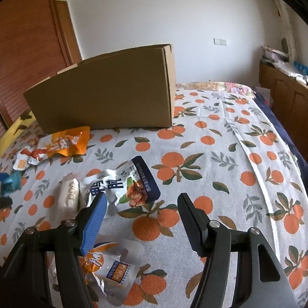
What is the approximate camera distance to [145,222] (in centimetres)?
12.4

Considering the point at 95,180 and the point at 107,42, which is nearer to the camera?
the point at 95,180

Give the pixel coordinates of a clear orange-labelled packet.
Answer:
(108, 268)

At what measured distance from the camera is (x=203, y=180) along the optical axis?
0.15m

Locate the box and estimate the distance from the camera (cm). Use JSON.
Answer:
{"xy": [108, 94], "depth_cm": 19.7}

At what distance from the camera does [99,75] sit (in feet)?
0.57

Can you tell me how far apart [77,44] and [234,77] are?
228.0 cm

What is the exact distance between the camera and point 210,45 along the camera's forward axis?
1.37m

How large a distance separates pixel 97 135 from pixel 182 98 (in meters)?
0.20

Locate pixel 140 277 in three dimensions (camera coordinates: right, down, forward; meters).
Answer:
(-0.009, 0.099, 0.086)

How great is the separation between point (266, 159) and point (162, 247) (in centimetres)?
17.3

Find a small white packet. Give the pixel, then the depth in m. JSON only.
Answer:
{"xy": [69, 194], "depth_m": 0.137}

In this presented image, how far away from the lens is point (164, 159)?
18.1cm

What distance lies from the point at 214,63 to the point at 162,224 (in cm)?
204.6

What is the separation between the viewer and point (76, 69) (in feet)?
0.55

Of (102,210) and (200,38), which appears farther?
(200,38)

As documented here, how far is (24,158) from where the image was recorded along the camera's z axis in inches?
7.79

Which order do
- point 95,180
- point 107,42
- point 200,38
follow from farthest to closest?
point 107,42
point 200,38
point 95,180

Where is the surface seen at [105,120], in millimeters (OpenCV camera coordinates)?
(-83, -58, 234)

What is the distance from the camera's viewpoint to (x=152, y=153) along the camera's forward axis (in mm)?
191
